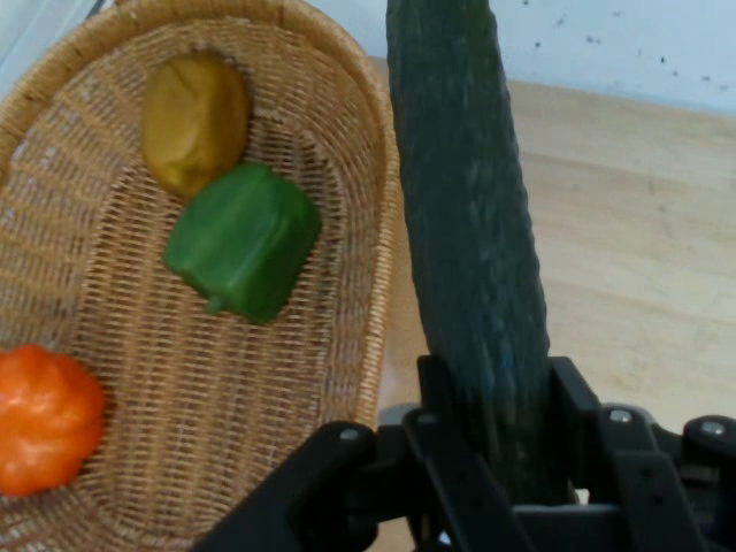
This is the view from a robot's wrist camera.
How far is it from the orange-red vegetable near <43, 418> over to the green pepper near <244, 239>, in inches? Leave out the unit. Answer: 5.6
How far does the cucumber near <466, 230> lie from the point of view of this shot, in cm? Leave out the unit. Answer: 16.6
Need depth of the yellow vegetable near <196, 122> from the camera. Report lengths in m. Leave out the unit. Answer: 0.398
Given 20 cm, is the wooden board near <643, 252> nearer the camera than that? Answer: no
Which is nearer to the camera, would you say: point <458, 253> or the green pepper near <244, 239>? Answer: point <458, 253>
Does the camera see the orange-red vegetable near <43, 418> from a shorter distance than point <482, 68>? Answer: no
